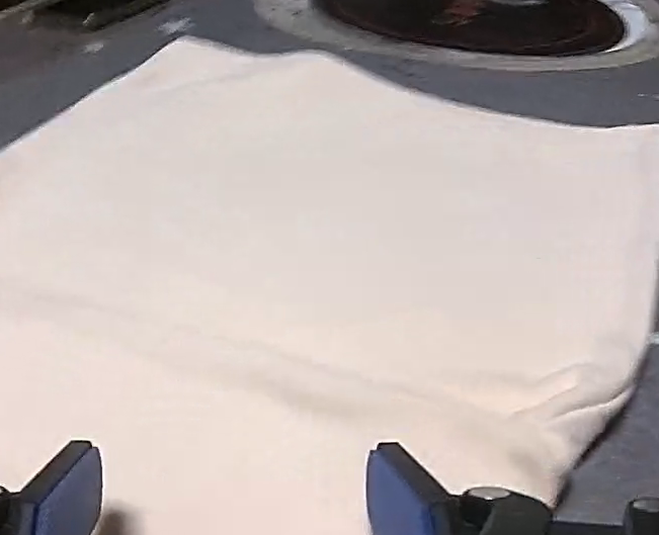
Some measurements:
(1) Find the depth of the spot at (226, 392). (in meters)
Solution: It's roughly 0.207 m from the lens.
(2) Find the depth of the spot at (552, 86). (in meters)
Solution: It's roughly 0.402 m from the lens.
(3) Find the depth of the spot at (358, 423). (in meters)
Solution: It's roughly 0.194 m from the lens.
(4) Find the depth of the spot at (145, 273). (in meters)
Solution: It's roughly 0.254 m from the lens.
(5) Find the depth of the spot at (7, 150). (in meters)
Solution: It's roughly 0.317 m from the lens.
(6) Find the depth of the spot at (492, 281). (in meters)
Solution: It's roughly 0.247 m from the lens.
